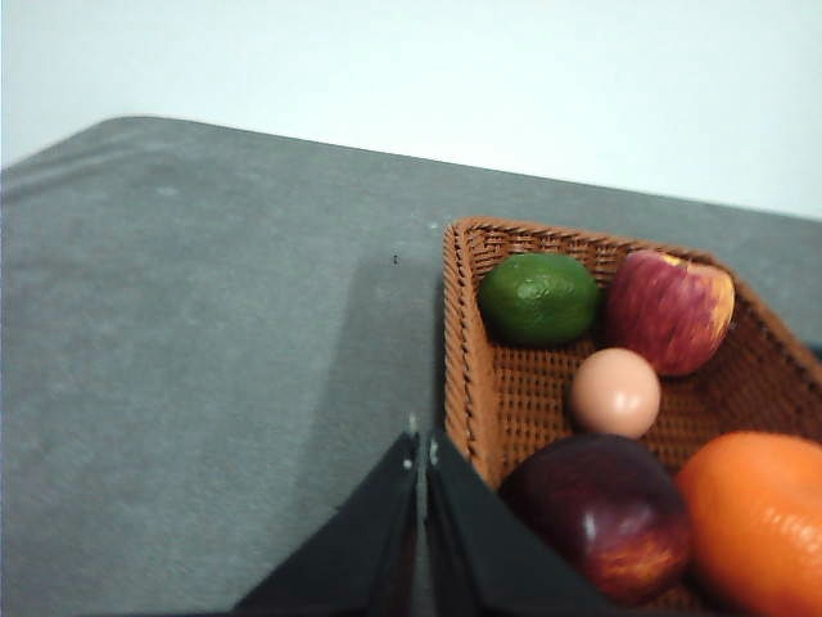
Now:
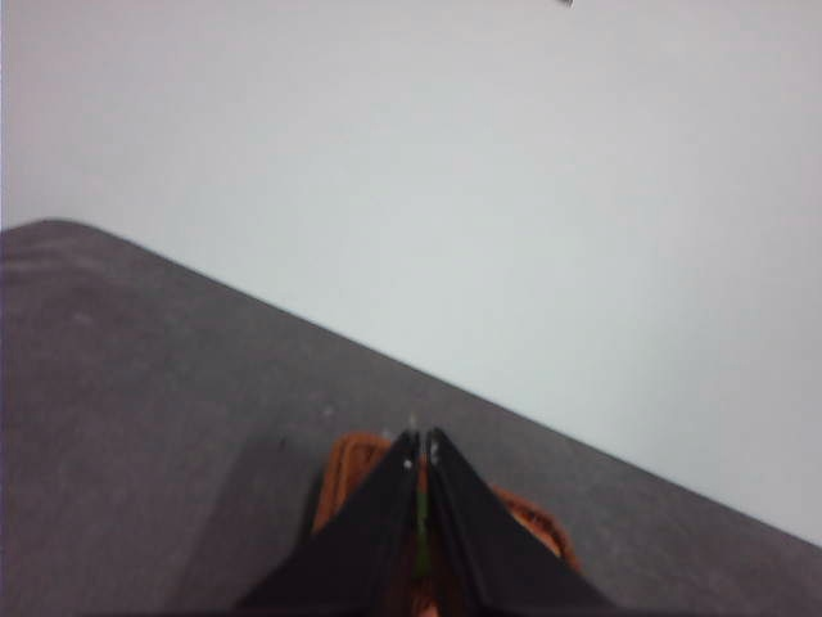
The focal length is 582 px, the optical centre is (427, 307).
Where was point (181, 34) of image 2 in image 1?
out of view
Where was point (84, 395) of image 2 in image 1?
[188, 250]
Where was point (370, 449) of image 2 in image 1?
[486, 229]
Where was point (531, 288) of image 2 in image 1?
[627, 37]
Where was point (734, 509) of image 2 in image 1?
out of view
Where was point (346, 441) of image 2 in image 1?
[457, 223]
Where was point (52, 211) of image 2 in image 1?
[110, 112]
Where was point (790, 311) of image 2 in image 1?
out of view
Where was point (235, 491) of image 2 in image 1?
[360, 303]
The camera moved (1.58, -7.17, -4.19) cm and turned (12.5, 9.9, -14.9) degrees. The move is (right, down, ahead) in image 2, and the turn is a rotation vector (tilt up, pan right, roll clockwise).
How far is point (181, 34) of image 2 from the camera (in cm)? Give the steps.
Match in image 1: out of view, so can't triangulate
Estimated depth ≈ 65.7 cm
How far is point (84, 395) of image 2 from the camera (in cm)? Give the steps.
Match in image 1: (188, 250)
Lens distortion: small
With the camera's turn undone = (188, 250) rotated by (-12.5, -9.9, 14.9) degrees = (73, 299)
Shift in y = 299 - 395 = -96 px
Pixels from centre = 299 - 307 = -8 px
Depth = (focal length × move down - pixels from centre × move ahead) / shift = (582 × (-7.17) - (-8) × (-4.19)) / (-96) = (-4172.94 - 33.52) / (-96) = -4206.46 / (-96) = 43.8 cm
